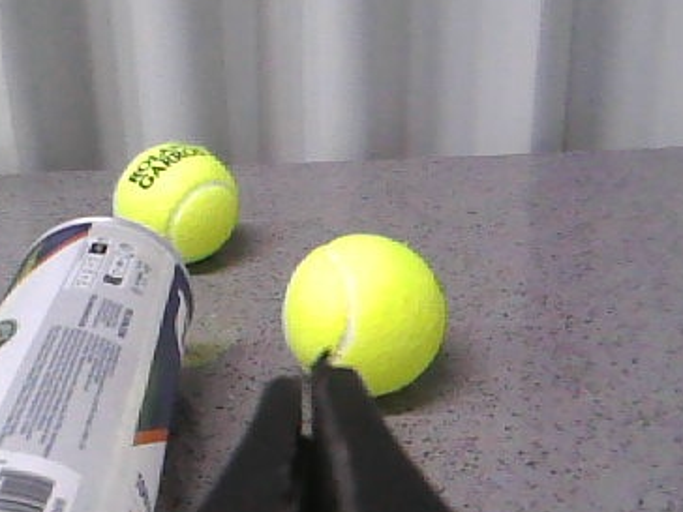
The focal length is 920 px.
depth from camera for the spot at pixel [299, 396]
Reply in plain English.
Its depth is about 107 mm.
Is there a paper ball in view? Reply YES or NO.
NO.
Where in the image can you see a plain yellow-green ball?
[364, 314]
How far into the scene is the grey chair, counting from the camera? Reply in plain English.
I don't see the grey chair anywhere in the frame.
